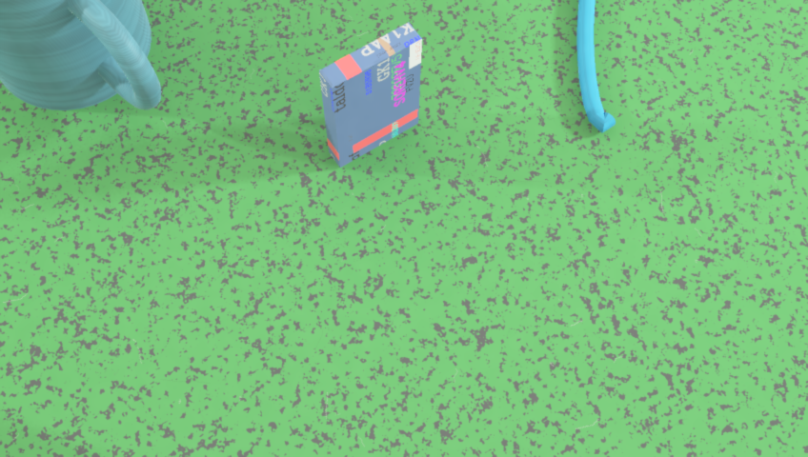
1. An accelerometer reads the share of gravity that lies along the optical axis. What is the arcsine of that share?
66 degrees
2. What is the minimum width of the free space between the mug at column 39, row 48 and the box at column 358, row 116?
6 centimeters
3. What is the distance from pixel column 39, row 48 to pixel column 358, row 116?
12 centimeters
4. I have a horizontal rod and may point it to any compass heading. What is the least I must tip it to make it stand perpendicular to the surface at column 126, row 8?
0 degrees
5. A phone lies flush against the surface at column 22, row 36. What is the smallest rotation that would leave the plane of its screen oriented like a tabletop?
90 degrees
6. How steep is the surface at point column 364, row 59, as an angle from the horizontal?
0 degrees
